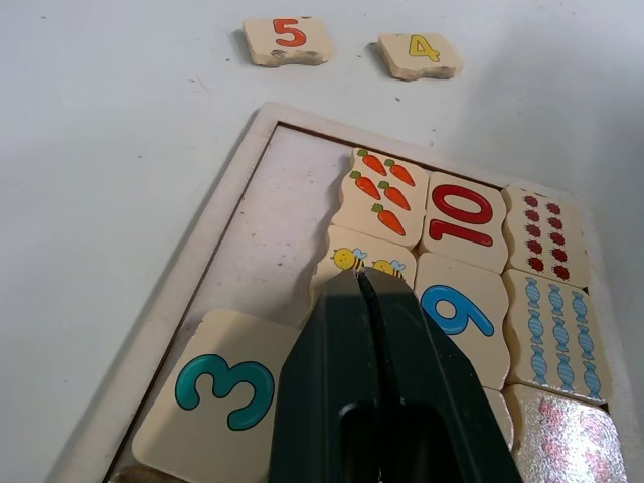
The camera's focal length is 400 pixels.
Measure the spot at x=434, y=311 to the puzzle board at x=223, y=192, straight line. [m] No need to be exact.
Measured in 3D, the distance from the spot at x=434, y=311 to the puzzle board at x=223, y=192 is 0.07 m.
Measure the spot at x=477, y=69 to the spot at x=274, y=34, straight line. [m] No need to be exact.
Measured in 3D, the distance from the spot at x=477, y=69 to the spot at x=274, y=34 is 0.10 m.
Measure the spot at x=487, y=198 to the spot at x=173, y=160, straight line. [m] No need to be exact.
Measured in 3D, the distance from the spot at x=487, y=198 to the spot at x=173, y=160 is 0.11 m.
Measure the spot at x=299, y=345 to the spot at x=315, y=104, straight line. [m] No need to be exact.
Measured in 3D, the distance from the spot at x=299, y=345 to the spot at x=315, y=104 is 0.11 m.
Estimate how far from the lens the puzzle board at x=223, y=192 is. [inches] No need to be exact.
The estimated depth of the puzzle board at x=223, y=192 from the camera is 5 in.
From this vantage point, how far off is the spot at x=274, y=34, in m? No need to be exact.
The spot at x=274, y=34 appears at a camera distance of 0.17 m.
